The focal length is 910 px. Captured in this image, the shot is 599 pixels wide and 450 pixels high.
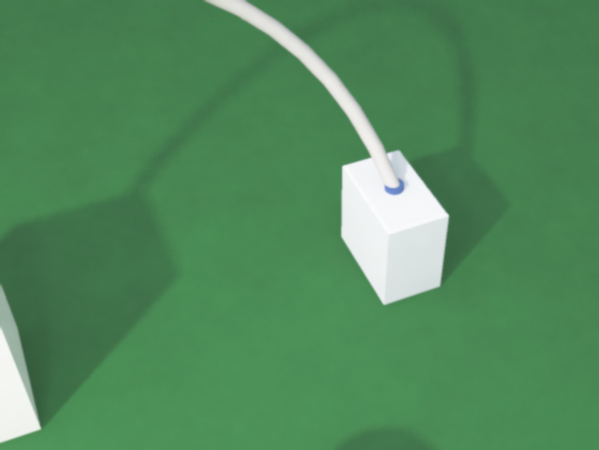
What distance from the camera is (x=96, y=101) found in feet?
3.384

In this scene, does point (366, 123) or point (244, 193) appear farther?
point (244, 193)

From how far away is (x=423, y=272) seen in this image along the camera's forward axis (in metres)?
0.796

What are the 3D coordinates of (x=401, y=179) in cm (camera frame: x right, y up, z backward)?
(8.8, 3.9, -78.8)

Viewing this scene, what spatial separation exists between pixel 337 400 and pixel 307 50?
282 mm

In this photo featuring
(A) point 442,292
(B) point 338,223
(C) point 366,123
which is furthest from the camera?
(B) point 338,223

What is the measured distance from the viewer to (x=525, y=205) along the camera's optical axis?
894mm

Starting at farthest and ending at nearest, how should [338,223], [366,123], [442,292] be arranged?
[338,223]
[442,292]
[366,123]

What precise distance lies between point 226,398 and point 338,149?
328 millimetres

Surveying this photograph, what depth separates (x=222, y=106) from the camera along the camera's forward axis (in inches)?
40.15

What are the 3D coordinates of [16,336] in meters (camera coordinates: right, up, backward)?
(-0.235, -0.092, -0.758)

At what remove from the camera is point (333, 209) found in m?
0.896

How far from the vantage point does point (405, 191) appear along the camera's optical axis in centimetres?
77.7

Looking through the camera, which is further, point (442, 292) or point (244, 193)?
point (244, 193)

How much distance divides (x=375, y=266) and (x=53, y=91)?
46.9 cm

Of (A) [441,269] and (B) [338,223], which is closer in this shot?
(A) [441,269]

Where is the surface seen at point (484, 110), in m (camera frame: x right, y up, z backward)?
(0.203, 0.126, -1.004)

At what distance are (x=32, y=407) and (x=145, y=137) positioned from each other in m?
0.368

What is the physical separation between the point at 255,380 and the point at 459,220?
26.5cm

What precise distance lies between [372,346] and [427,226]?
0.112 meters

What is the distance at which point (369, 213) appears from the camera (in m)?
0.774

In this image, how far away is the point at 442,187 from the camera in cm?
91.6

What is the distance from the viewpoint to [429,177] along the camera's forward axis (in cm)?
92.6
